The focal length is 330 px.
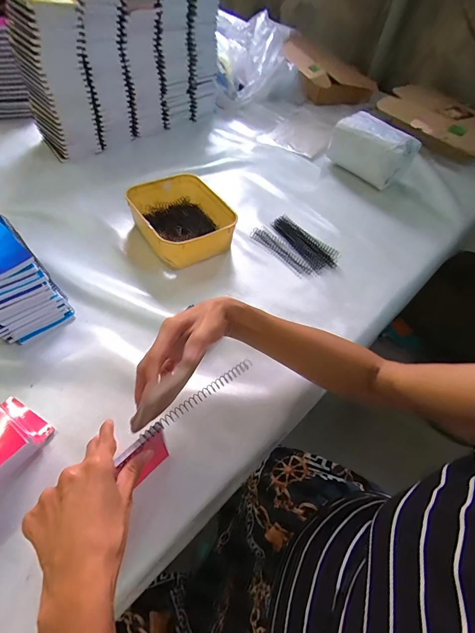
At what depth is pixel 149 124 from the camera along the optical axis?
914mm

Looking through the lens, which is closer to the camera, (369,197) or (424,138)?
(369,197)

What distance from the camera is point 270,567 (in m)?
0.455

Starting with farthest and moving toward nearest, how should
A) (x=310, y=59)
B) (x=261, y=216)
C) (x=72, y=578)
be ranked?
(x=310, y=59), (x=261, y=216), (x=72, y=578)

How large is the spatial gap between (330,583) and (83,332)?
448mm

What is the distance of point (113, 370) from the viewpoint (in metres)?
0.467

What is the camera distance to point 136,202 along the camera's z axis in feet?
2.166

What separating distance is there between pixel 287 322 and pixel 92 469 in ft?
0.885

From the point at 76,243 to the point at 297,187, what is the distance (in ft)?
1.760

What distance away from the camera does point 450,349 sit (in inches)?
60.23

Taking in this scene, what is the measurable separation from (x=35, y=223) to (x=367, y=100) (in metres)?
1.232

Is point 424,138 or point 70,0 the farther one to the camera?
point 424,138

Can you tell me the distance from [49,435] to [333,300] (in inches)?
18.84

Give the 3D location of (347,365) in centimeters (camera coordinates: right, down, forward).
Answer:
(14.1, 6.2, 42.1)

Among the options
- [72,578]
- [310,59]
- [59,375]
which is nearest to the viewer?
[72,578]

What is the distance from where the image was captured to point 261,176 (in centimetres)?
85.7

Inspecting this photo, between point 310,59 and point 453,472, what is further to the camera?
point 310,59

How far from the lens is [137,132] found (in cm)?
90.0

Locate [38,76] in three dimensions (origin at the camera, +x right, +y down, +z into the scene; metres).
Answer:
(-0.403, -0.487, 0.665)

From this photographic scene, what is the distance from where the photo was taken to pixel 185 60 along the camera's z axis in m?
0.881

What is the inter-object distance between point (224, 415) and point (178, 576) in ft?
1.064

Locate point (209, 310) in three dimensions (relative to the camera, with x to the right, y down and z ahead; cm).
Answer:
(-3.2, -0.7, 38.5)

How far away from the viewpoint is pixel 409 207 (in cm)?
85.2
